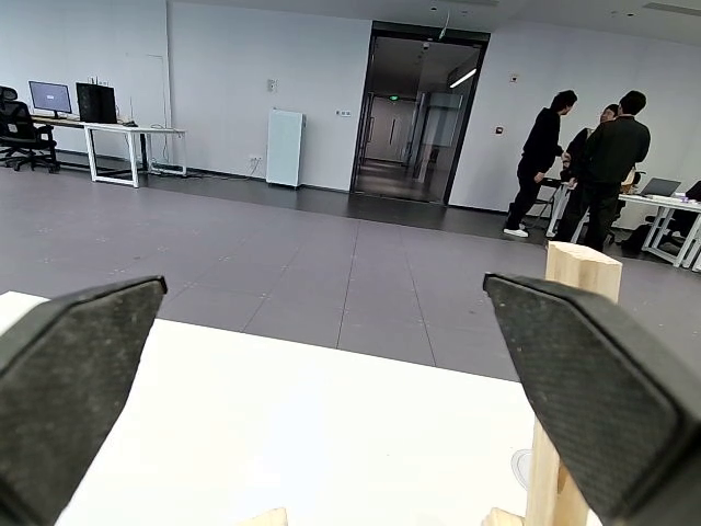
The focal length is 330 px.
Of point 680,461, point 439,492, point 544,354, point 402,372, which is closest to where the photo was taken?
point 680,461

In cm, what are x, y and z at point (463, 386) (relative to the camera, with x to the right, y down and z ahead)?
(15.0, 14.2, 42.6)

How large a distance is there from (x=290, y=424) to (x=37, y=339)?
304mm

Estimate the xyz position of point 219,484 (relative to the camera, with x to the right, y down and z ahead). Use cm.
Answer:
(-10.5, 17.2, 27.4)

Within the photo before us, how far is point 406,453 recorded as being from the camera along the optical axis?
1.057 feet

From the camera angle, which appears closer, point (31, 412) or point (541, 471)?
point (31, 412)

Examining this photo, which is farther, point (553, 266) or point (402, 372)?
point (402, 372)

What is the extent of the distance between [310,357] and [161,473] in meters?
0.199

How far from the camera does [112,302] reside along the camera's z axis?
3.27 inches

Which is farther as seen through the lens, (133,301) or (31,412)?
(133,301)

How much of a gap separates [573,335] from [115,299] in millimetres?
108

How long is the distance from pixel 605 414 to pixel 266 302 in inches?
71.49

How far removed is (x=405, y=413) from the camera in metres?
0.367

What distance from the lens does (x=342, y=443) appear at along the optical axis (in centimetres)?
32.4

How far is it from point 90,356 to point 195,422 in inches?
11.55

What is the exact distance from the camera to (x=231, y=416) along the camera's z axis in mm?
336

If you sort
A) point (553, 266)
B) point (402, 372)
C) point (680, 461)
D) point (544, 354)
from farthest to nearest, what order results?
point (402, 372) → point (553, 266) → point (544, 354) → point (680, 461)

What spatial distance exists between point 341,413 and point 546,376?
1.008 feet

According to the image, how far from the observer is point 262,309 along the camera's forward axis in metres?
1.736

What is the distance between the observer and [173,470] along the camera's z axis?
281mm

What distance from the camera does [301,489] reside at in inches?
10.95

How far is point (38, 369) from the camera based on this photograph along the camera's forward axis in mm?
64

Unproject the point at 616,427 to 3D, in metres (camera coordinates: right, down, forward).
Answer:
(0.052, 0.029, 0.064)
